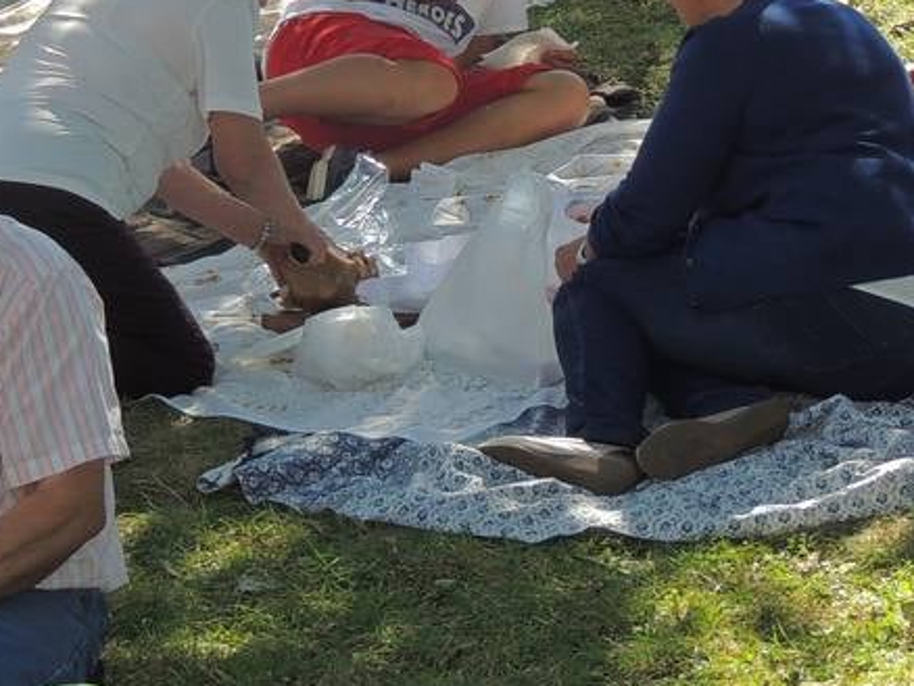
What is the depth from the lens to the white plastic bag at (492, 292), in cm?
484.4
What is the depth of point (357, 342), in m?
4.832
